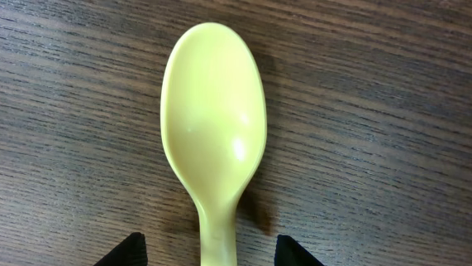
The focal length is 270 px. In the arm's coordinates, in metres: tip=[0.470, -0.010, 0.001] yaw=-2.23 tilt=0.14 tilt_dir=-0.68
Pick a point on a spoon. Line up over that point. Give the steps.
Spoon: at (213, 100)
Going straight down, the gripper lands at: (209, 246)
Gap right in the image ≈ 0.001 m
Gap up in the image ≈ 0.050 m
Image right, in the arm's axes = (cos(yaw), sin(yaw)) = (cos(-2.23), sin(-2.23)) = (-0.612, -0.790)
Image up, in the arm's axes = (-sin(yaw), cos(yaw)) = (0.790, -0.612)
Move = gap right × image right + gap up × image up = 0.001 × (-0.612, -0.790) + 0.050 × (0.790, -0.612) = (0.039, -0.031) m
New position = tip + move = (0.470, -0.010) + (0.039, -0.031) = (0.509, -0.041) m
Distance to move = √(0.039² + (-0.031)²) = 0.050 m
Lined up before the move (within 0.02 m)? 0.050 ≥ 0.02, so no
